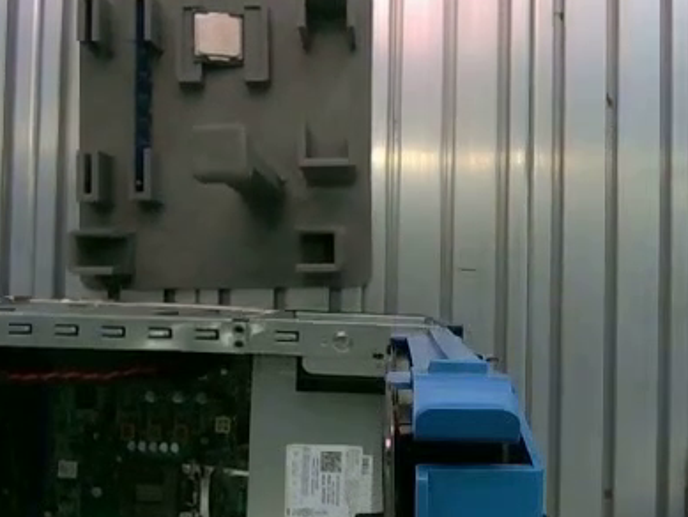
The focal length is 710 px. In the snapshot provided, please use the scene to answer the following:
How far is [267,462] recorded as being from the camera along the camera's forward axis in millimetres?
347

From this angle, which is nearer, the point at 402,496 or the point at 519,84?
the point at 402,496

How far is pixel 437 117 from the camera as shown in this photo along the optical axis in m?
0.510

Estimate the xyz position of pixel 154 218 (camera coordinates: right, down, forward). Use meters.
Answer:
(-0.133, -0.028, 0.512)

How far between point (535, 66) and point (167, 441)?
0.375m

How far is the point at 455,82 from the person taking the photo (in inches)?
20.14

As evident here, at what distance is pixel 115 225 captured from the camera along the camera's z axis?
0.512m

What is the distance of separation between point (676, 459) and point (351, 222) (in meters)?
0.292

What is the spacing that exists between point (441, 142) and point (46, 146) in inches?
11.27

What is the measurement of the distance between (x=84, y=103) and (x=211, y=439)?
255 mm

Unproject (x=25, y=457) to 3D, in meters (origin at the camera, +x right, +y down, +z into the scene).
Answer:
(-0.209, 0.131, 0.474)

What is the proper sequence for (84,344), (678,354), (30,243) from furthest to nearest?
(30,243) > (678,354) > (84,344)

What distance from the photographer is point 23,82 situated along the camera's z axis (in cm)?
53.2

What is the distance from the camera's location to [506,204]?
505 millimetres

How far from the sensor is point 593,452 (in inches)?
19.31

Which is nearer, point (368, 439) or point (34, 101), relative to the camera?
point (368, 439)

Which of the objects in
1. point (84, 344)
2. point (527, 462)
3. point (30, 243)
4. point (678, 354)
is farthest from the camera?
point (30, 243)

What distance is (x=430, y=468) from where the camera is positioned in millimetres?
109

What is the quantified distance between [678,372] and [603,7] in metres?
0.273

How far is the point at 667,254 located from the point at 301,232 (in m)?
0.265

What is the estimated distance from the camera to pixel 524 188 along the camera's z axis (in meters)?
0.503

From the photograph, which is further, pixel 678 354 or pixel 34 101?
pixel 34 101

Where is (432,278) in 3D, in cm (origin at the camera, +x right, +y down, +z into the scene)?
(6.4, 1.5, 50.4)
